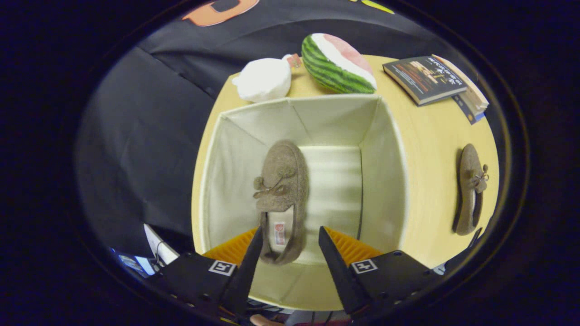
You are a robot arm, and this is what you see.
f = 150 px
1. How far from the camera would you say the surface at (358, 261) is? I need it in cm.
7.1 cm
2. Depth estimate for the surface at (266, 206), please. I need it in cm.
20.3 cm
3. Roughly how far is the surface at (395, 213) from the surface at (390, 150) in the actual scene? I need it in cm.
6.4 cm
4. The surface at (195, 106) and the surface at (316, 232): which of them is farther from the lens?
The surface at (195, 106)
5. Distance of the surface at (395, 213) from the lens? I need it in cm.
9.5 cm
6. If you stretched a string from the surface at (316, 232) straight to the surface at (358, 261), how long would it be? I need it in cm.
16.3 cm
7. Depth reading at the surface at (346, 123)? I need it in cm.
17.7 cm
8. Can you tell if the surface at (390, 150) is more than 9 cm away from the camera? Write 1 for yes and 0 for no.
1
